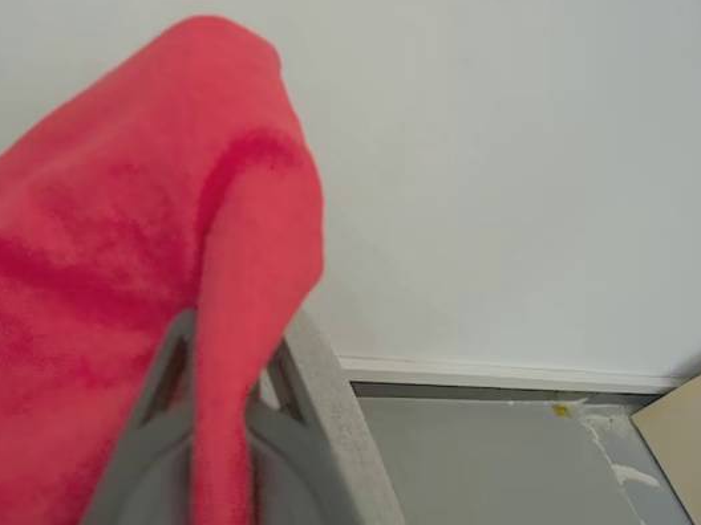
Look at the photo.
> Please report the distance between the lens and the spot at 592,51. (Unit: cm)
40.6
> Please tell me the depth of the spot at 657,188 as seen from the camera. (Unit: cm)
51.5
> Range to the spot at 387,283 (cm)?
50.6
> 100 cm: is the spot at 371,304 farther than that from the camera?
No.
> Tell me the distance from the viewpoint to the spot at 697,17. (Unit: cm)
41.1
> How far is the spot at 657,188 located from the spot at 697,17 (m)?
0.138
